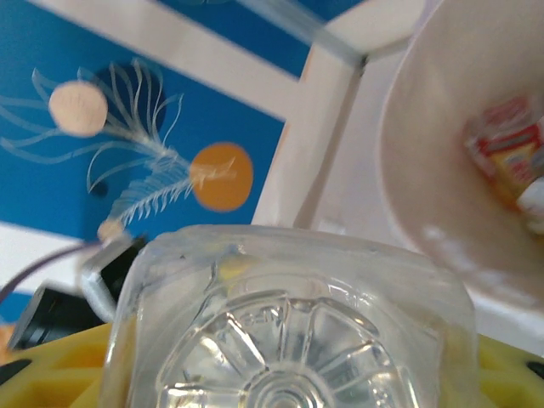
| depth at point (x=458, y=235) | 265 mm |
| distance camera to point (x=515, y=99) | 292 mm |
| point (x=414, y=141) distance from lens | 287 mm |
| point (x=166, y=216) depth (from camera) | 755 mm |
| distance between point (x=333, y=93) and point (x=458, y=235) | 711 mm |
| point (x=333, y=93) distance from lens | 897 mm |
